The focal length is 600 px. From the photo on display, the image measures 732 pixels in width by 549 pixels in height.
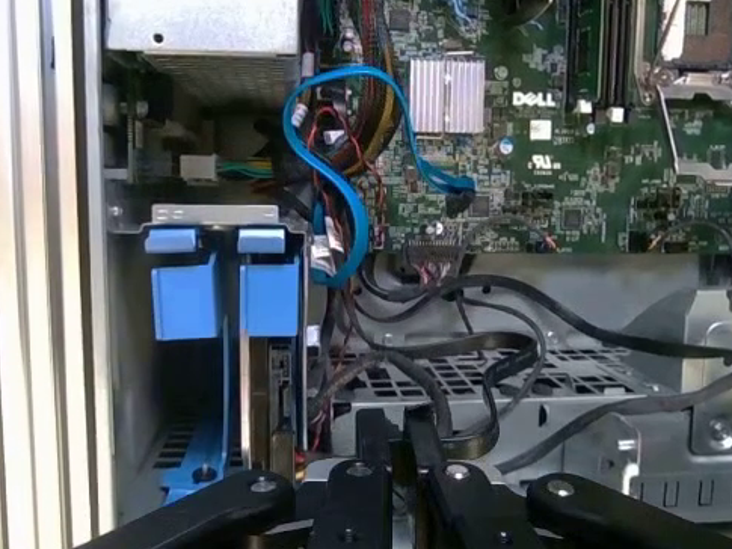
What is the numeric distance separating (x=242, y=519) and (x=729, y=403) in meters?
0.295

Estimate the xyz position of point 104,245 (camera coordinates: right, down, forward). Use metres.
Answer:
(-0.088, -0.010, 0.197)

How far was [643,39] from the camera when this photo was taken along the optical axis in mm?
356

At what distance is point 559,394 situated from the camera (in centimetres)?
30.2

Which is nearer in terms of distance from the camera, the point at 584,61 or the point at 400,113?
the point at 400,113

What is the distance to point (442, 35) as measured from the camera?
34.0cm

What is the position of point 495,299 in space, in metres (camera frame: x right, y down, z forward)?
(0.082, 0.015, 0.382)

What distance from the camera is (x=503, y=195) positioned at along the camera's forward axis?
0.361 meters

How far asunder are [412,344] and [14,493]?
259mm

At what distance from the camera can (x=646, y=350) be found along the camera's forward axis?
31.7 centimetres

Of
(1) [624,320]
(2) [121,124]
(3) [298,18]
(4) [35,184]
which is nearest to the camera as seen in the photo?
(3) [298,18]

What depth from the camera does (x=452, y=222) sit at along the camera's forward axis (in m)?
0.358

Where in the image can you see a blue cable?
(347,189)

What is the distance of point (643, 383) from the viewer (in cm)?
31.8

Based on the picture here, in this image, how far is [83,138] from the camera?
0.617 ft

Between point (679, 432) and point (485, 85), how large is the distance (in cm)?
21.4

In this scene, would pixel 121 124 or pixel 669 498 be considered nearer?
pixel 121 124

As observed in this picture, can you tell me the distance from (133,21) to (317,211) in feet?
0.450
